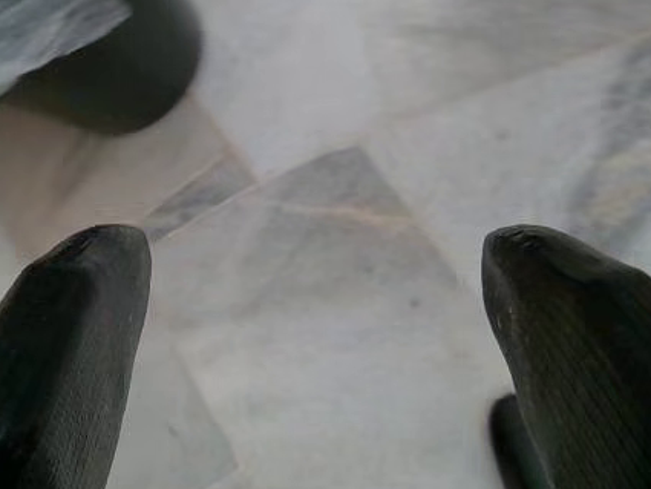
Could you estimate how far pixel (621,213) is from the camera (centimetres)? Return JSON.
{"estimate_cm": 67.0}

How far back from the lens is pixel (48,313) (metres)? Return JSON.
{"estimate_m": 0.066}

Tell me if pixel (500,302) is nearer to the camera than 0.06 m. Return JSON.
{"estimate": false}

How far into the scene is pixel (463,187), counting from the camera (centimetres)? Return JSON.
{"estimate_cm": 70.2}

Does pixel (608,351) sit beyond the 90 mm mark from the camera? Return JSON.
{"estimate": false}

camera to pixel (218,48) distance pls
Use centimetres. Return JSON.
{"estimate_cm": 78.7}

